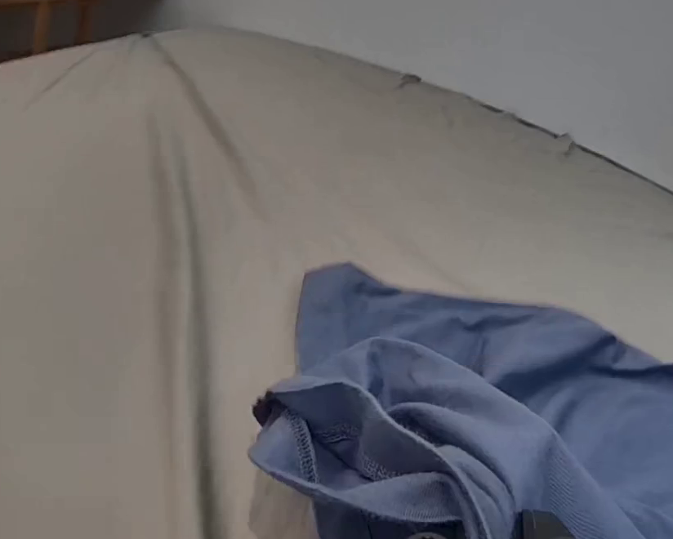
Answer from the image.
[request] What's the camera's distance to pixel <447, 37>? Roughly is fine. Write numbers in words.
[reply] one thousand two hundred fifty-nine millimetres
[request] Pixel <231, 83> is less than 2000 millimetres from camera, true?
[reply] yes
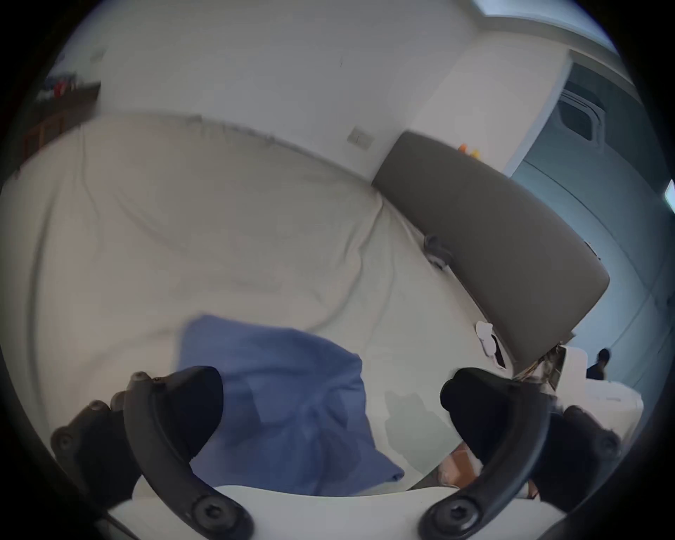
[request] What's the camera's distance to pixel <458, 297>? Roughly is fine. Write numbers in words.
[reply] six hundred thirty-nine millimetres
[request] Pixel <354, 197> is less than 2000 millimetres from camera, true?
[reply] yes
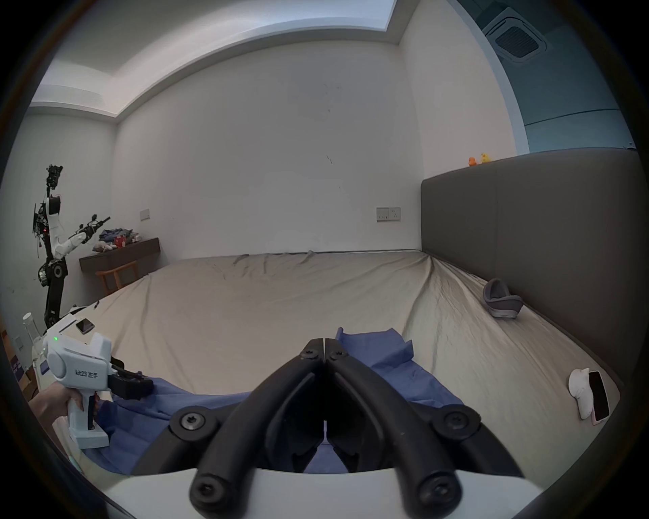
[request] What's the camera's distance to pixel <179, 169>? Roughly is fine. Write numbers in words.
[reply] one thousand two hundred two millimetres
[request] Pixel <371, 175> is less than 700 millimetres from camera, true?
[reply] no
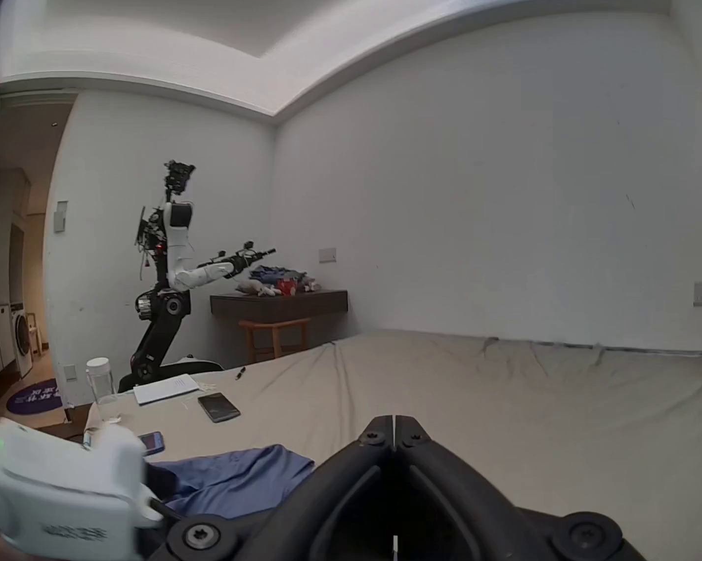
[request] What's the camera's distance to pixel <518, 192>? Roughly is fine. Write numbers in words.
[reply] one thousand ninety-four millimetres
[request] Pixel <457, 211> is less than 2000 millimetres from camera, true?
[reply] yes
